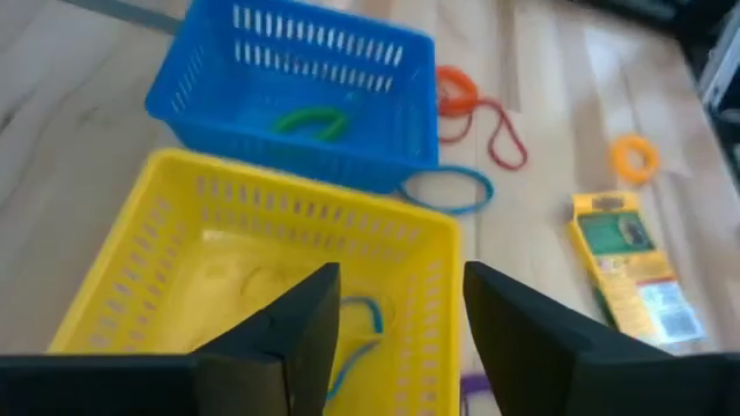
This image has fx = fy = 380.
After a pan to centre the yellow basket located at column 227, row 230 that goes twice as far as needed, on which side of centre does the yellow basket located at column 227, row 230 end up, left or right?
right
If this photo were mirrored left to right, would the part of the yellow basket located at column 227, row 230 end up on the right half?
yes
